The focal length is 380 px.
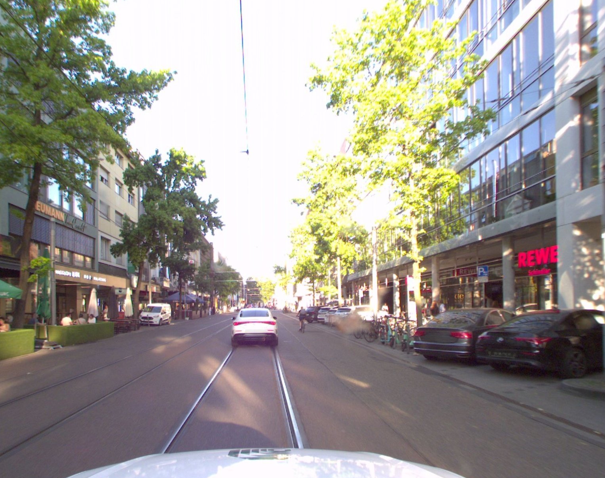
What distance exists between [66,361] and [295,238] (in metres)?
35.2

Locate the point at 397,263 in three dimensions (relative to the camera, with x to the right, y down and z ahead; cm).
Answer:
(621, 176, 2717)

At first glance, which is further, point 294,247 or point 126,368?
point 294,247

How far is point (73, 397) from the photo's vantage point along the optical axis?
5814 millimetres

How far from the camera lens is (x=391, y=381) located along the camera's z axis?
7.86 meters

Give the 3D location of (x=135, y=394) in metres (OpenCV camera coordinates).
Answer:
(-2.94, 2.67, 6.12)

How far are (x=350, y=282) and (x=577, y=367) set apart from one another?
36.9 metres

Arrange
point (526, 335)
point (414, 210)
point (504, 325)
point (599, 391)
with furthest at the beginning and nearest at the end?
1. point (414, 210)
2. point (504, 325)
3. point (526, 335)
4. point (599, 391)

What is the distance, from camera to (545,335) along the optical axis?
27.8 feet

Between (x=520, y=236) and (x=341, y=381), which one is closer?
(x=341, y=381)

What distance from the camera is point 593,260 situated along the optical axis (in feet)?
40.7

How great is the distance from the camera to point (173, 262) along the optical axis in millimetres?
40289

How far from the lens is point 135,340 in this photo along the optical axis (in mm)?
16462

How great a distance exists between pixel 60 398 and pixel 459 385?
7.58m

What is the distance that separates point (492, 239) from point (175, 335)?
50.3 ft

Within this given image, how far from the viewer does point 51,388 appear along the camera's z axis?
257 inches

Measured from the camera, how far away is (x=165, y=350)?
1262 cm

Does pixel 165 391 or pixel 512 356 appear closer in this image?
pixel 165 391

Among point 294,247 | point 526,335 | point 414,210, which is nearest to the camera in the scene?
point 526,335

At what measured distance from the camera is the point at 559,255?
505 inches

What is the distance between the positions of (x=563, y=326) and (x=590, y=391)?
6.57ft

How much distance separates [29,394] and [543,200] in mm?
15539

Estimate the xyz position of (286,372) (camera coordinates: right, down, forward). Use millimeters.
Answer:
(-394, 2990, 8410)
